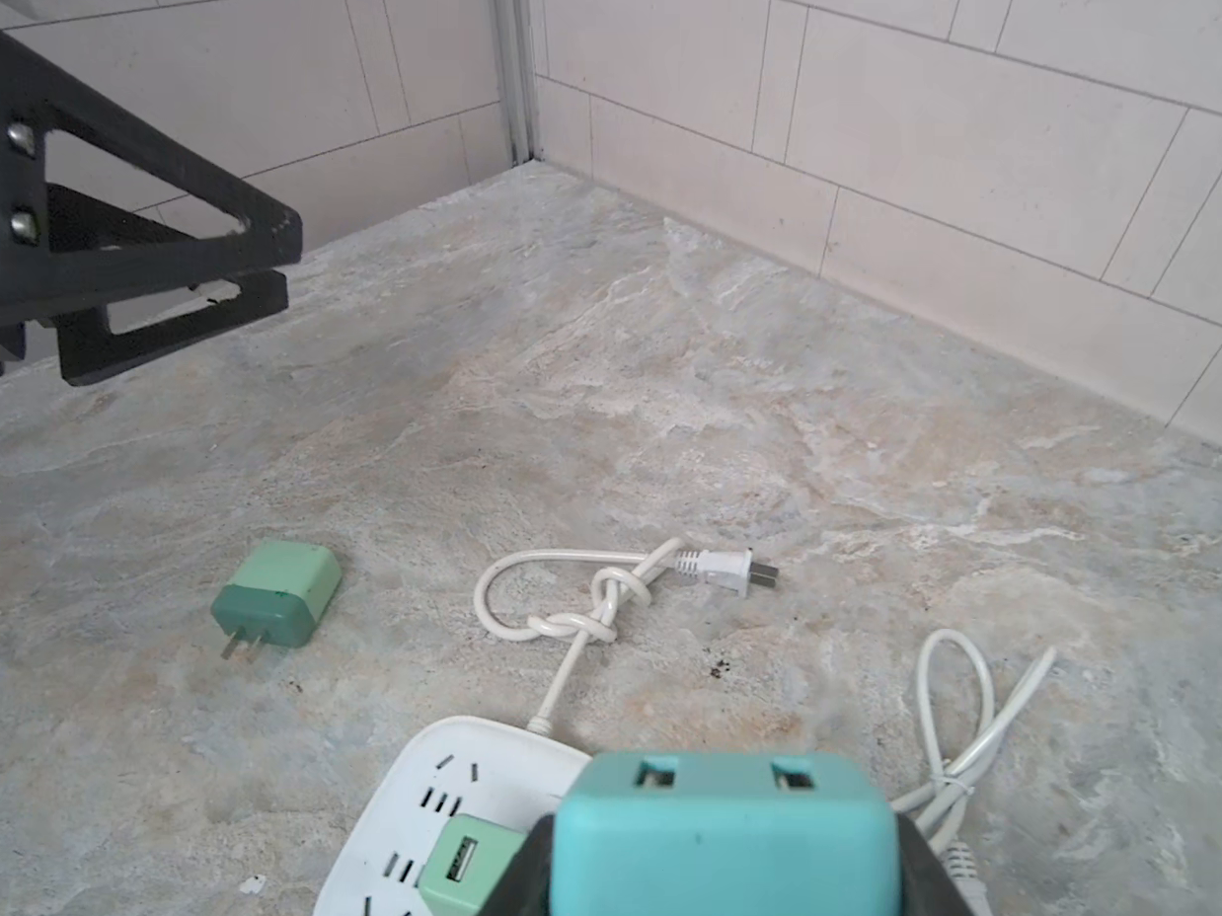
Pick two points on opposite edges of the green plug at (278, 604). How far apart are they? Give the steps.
Physical span ≈ 5.5 cm
Edges: (269, 541), (284, 645)
Apparent span = √((284 - 269)² + (645 - 541)²) = 105 px
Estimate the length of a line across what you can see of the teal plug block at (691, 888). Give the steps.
Physical span ≈ 3.9 cm
Edges: (551, 888), (899, 888)
Apparent span = 899 - 551 = 348 px
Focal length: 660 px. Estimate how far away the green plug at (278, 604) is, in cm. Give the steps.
Depth = focal length × physical span / apparent span = 660 × 5.5 / 105 = 34.6 cm
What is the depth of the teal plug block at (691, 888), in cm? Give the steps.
Depth = focal length × physical span / apparent span = 660 × 3.9 / 348 = 7.4 cm
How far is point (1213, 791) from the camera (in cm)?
33.4
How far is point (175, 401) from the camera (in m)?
0.460
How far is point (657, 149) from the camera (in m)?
0.720
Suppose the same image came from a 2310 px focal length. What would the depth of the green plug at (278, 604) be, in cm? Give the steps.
Depth = focal length × physical span / apparent span = 2310 × 5.5 / 105 = 121.0 cm
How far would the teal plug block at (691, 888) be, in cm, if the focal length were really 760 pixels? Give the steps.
Depth = focal length × physical span / apparent span = 760 × 3.9 / 348 = 8.5 cm
